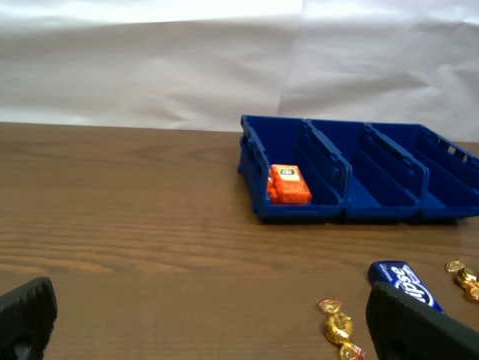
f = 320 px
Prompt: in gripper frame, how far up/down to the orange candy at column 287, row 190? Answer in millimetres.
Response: 108 millimetres down

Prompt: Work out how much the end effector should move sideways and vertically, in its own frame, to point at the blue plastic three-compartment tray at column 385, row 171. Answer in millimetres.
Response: 227 millimetres right and 112 millimetres down

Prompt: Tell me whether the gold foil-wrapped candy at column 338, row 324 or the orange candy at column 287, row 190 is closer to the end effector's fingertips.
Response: The gold foil-wrapped candy

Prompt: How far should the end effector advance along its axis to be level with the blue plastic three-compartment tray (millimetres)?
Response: 346 millimetres

